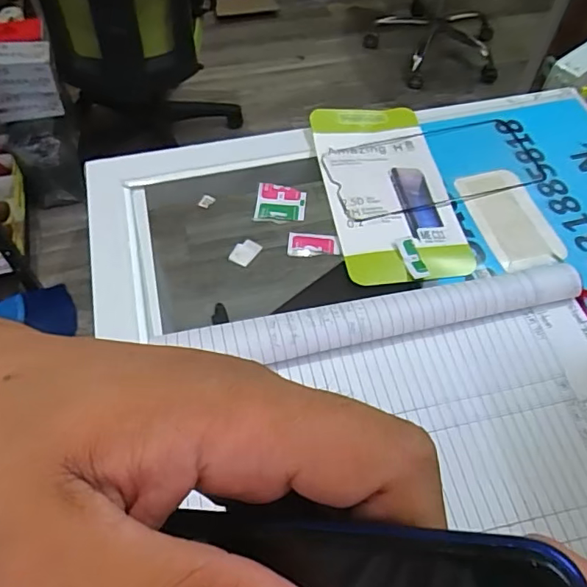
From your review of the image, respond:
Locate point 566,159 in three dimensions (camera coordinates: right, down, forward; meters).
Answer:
(0.206, -0.101, 0.397)

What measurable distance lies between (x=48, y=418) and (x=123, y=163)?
0.32 metres

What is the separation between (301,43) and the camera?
2323 mm

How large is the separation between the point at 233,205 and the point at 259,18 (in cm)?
240.5

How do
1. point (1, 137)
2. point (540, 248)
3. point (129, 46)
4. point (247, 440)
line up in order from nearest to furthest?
point (247, 440) → point (540, 248) → point (129, 46) → point (1, 137)

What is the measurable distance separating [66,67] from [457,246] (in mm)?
1544

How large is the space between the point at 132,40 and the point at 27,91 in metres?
0.34

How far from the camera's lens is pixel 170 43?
1.42 meters

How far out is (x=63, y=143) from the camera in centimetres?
156.0

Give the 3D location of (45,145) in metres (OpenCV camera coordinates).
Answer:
(-0.728, -0.436, 1.546)

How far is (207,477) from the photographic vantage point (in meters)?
0.11

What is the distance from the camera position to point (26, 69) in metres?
1.44

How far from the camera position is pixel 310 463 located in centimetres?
10.8

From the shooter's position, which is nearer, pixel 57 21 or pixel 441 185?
pixel 441 185

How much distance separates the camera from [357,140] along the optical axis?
40.5 centimetres

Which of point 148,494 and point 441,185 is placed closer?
point 148,494

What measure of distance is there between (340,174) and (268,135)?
0.07 m

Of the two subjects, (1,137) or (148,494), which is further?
(1,137)

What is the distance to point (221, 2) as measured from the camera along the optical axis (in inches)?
97.24

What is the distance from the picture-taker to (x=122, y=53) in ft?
4.80

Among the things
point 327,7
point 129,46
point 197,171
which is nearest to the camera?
point 197,171

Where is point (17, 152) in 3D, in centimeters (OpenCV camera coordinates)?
(-80.8, -41.2, 153.8)

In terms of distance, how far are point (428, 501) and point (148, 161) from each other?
347 millimetres
